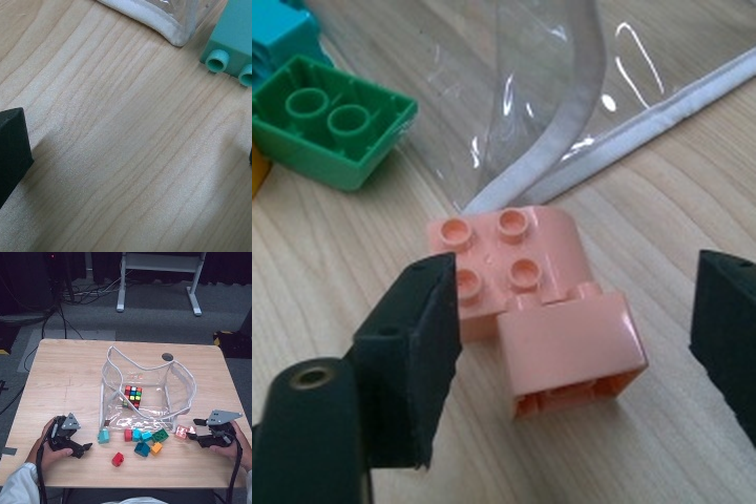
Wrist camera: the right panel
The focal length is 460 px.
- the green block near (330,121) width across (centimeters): 4.8
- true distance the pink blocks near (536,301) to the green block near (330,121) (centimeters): 8.7
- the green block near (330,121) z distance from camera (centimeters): 14.2
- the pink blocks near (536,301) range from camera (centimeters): 12.1
